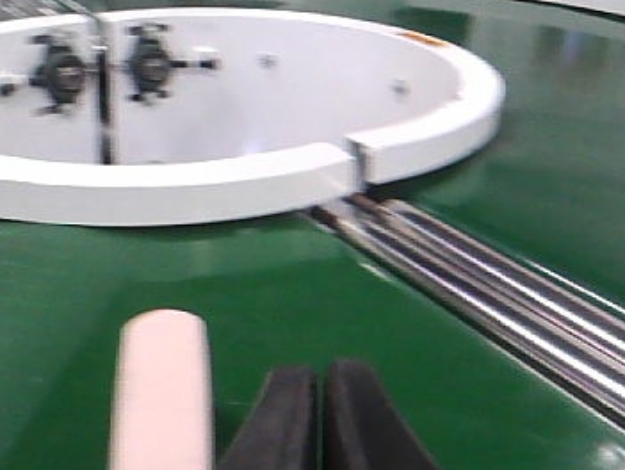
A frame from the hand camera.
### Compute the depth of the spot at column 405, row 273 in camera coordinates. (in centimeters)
60.4 centimeters.

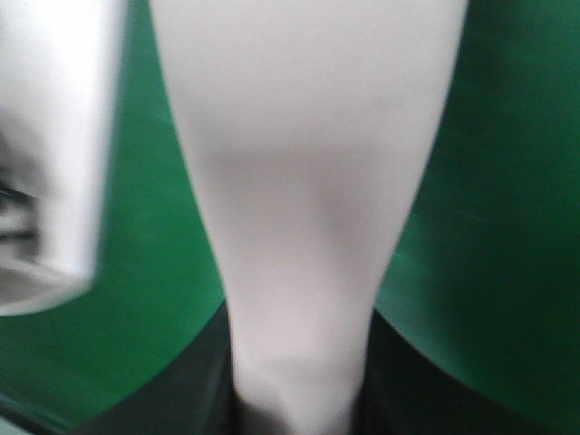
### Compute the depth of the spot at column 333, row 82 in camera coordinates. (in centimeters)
7.6 centimeters.

